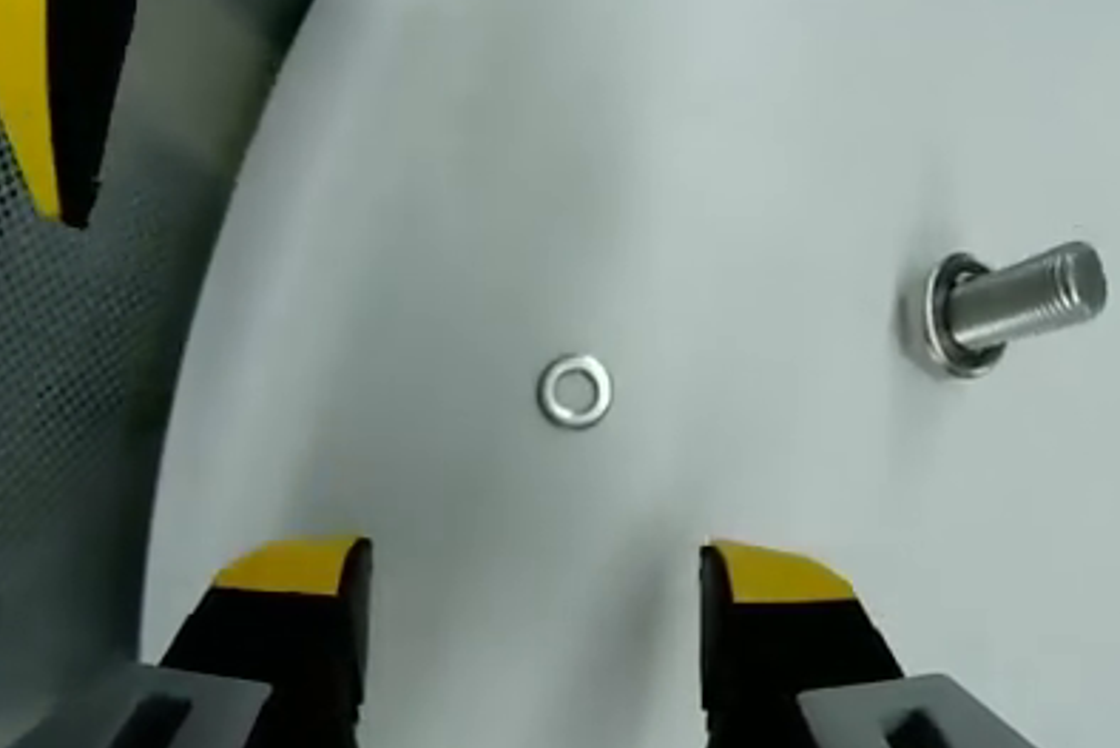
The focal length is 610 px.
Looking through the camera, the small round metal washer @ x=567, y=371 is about 16 cm away.
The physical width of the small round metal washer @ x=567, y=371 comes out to 2 cm.
